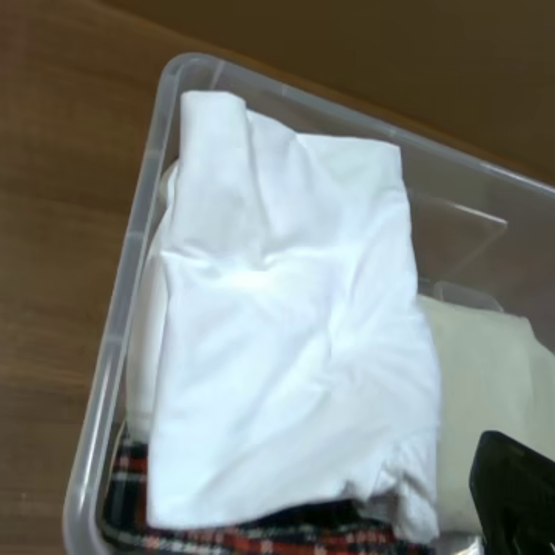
For the container at pixel x=529, y=253 to come late in a sideways sweep across the picture, which side should the sweep start on, left or right? Left.
To slide the container at pixel x=529, y=253 toward the centre of the photo, which side of it should I push, left or right? Right.
